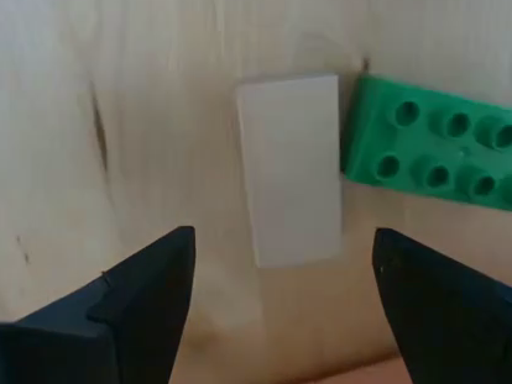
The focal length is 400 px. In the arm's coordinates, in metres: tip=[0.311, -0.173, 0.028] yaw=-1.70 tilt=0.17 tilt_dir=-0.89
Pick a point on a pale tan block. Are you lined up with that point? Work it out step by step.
Pale tan block: pixel (290, 171)
Where the gripper would land: (257, 192)
Error right in the image ~ 0.013 m
Error up in the image ~ 0.009 m
Image right, in the arm's axes = (cos(yaw), sin(yaw)) = (cos(-1.70), sin(-1.70)) = (-0.129, -0.992)
Image up, in the arm's axes = (-sin(yaw), cos(yaw)) = (0.992, -0.129)
Move = error right * image right + error up * image up = 0.013 * (-0.129, -0.992) + 0.009 * (0.992, -0.129) = (0.007, -0.014) m
Target = tip + move = (0.311, -0.173) + (0.007, -0.014) = (0.318, -0.187) m
Length of the move = sqrt(0.007**2 + (-0.014)**2) = 0.016 m
Lined up (within 0.02 m)? 0.016 < 0.02, so yes
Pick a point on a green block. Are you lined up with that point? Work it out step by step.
Green block: pixel (456, 145)
Where the gripper would land: (257, 192)
Error right in the image ~ 0.074 m
Error up in the image ~ 0.021 m
Image right, in the arm's axes = (cos(yaw), sin(yaw)) = (cos(-1.70), sin(-1.70)) = (-0.129, -0.992)
Image up, in the arm's axes = (-sin(yaw), cos(yaw)) = (0.992, -0.129)
Move = error right * image right + error up * image up = 0.074 * (-0.129, -0.992) + 0.021 * (0.992, -0.129) = (0.011, -0.076) m
Target = tip + move = (0.311, -0.173) + (0.011, -0.076) = (0.322, -0.249) m
Length of the move = sqrt(0.011**2 + (-0.076)**2) = 0.077 m
Lined up (within 0.02 m)? 0.077 >= 0.02, so no
